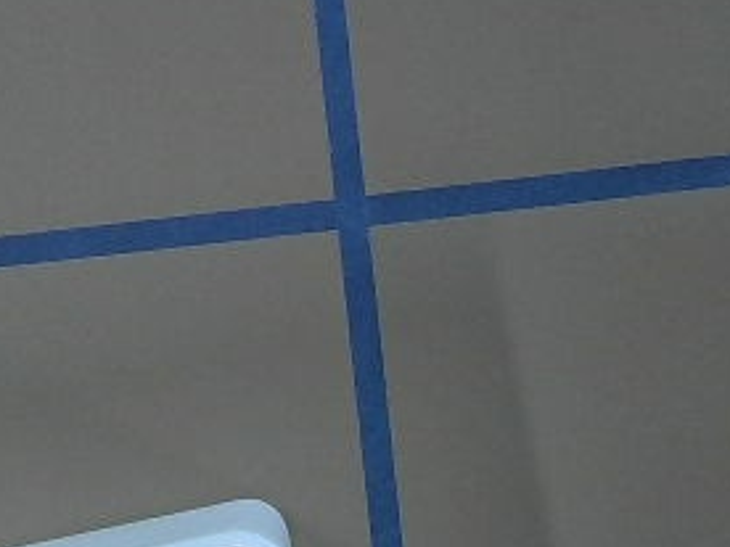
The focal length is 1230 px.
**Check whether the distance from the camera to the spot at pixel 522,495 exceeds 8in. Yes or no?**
Yes

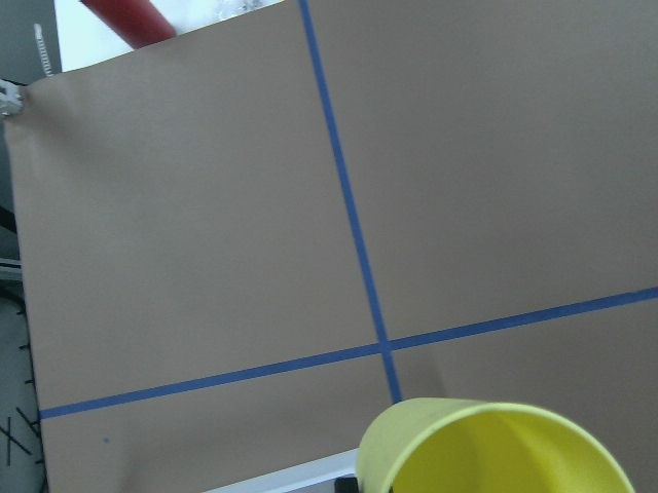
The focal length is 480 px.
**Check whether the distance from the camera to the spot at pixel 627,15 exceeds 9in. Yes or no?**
Yes

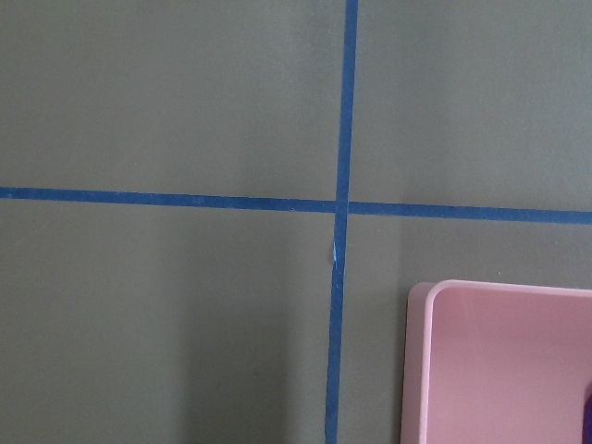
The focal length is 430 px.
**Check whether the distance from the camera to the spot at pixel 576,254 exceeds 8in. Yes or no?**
Yes

